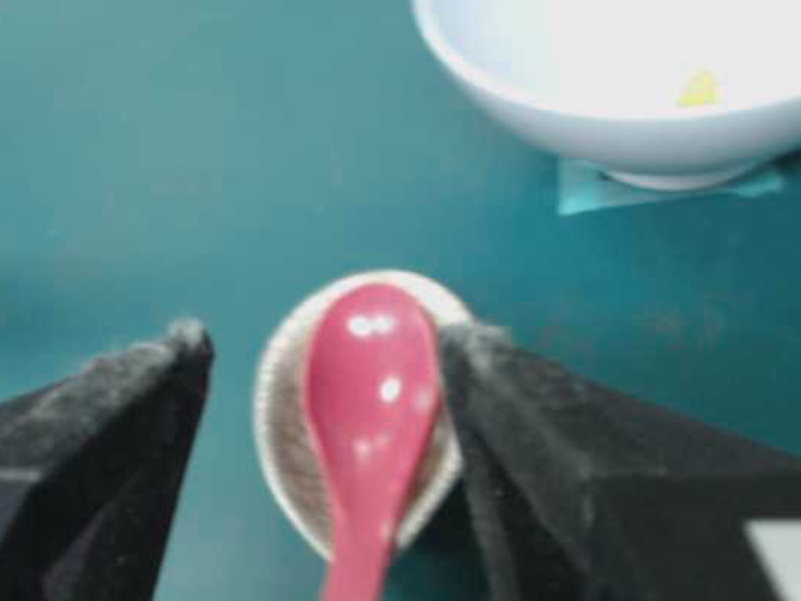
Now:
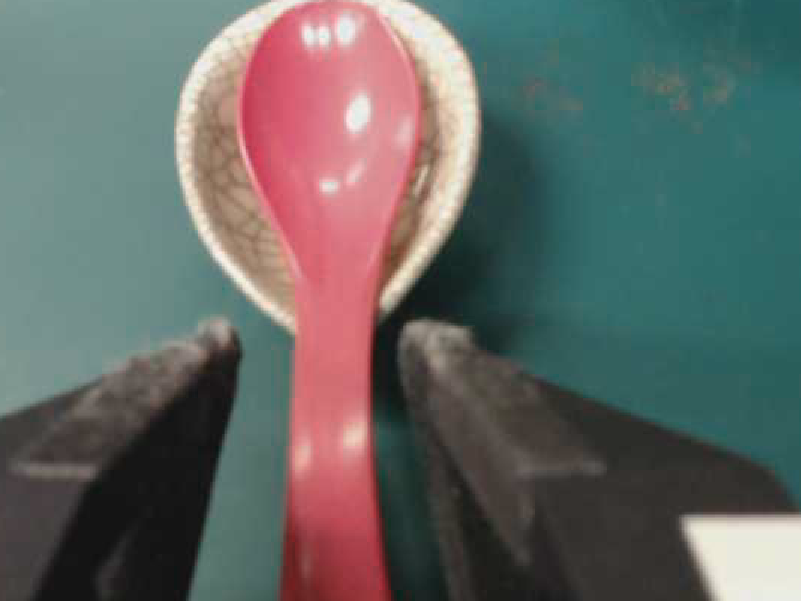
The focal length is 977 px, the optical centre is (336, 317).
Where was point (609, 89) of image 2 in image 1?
[616, 330]
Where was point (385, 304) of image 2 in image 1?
[405, 544]
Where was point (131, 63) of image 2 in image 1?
[239, 320]
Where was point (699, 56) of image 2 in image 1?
[695, 296]
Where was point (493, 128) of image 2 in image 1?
hidden
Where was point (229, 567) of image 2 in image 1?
out of view
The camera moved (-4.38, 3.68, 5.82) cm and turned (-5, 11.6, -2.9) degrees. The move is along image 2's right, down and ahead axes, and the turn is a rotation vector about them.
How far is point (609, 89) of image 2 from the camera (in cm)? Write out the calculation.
Same point in image 1: (616, 330)
Lens distortion: small
Corrected for the turn = (616, 330) rotated by (5, -11.6, 2.9) degrees = (413, 254)
Parallax in x = 413 - 609 = -196 px
Pixels from centre = 413 - 336 = 77 px
Depth = (focal length × move right - pixels from centre × move ahead) / parallax = (977 × (-4.38) - 77 × 5.82) / (-196) = (-4279.26 - 448.14) / (-196) = -4727.4 / (-196) = 24.1 cm
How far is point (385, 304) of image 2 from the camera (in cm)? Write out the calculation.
Same point in image 1: (405, 544)
Lens distortion: small
Corrected for the turn = (405, 544) rotated by (5, -11.6, 2.9) degrees = (197, 455)
Parallax in x = 197 - 385 = -188 px
Pixels from centre = 197 - 336 = -139 px
Depth = (focal length × move right - pixels from centre × move ahead) / parallax = (977 × (-4.38) - (-139) × 5.82) / (-188) = (-4279.26 - (-808.98)) / (-188) = -3470.28 / (-188) = 18.5 cm
